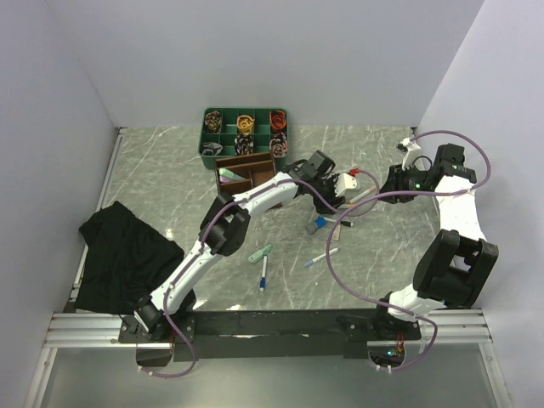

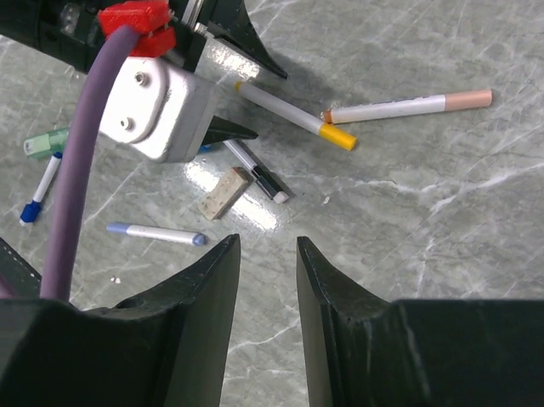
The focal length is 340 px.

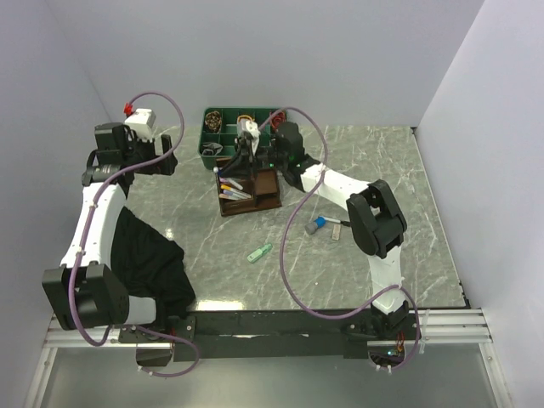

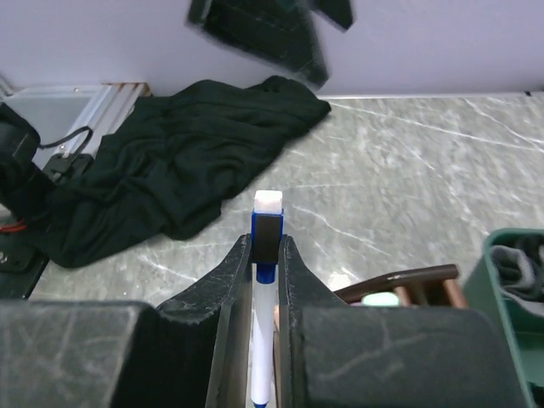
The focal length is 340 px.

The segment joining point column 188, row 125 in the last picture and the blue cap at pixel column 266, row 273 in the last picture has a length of 388mm.
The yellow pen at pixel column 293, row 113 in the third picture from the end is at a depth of 293mm.
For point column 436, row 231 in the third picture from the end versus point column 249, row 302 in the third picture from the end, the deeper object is point column 249, row 302 in the third picture from the end.
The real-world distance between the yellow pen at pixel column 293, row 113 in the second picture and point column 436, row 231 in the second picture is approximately 154mm.
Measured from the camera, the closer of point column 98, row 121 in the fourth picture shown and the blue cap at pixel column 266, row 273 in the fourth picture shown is the blue cap at pixel column 266, row 273 in the fourth picture shown.
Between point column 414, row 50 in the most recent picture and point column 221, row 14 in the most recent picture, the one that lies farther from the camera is point column 414, row 50 in the most recent picture.
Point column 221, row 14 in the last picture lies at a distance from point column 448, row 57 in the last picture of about 496mm.
